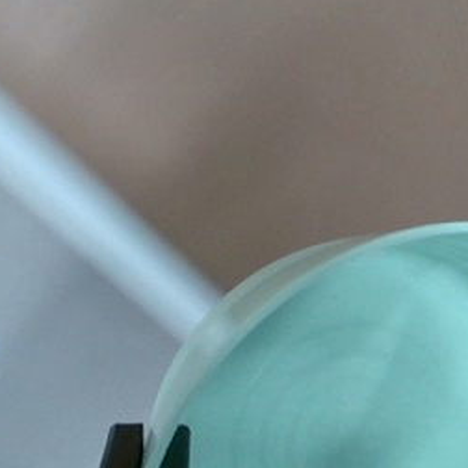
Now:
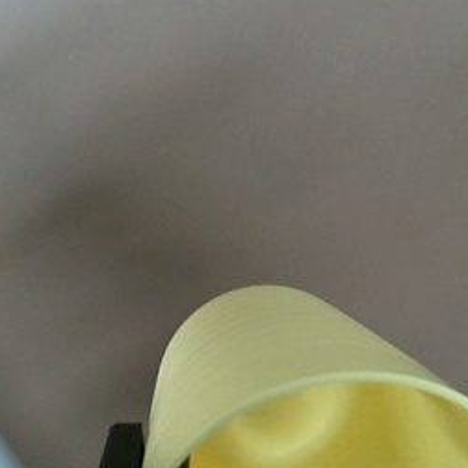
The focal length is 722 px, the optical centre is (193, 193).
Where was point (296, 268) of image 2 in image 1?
out of view
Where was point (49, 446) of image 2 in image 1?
[138, 163]
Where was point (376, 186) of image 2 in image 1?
out of view
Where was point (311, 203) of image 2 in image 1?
out of view
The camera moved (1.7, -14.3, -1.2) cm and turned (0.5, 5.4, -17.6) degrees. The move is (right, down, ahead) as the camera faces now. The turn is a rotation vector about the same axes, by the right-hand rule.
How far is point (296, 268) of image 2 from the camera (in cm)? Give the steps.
In image 1: out of view, so can't triangulate
Depth by eye: about 33.2 cm
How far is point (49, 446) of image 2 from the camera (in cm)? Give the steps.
In image 1: (138, 163)
Lens distortion: small
Corrected for the turn = (138, 163) rotated by (-0.5, -5.4, 17.6) degrees = (81, 143)
Shift in y = 143 - 446 = -303 px
Pixels from centre = 143 - 193 = -50 px
Depth = (focal length * move down - pixels from centre * move ahead) / shift = (722 * (-14.3) - (-50) * (-1.2)) / (-303) = (-10324.6 - 60) / (-303) = -10384.6 / (-303) = 34.3 cm
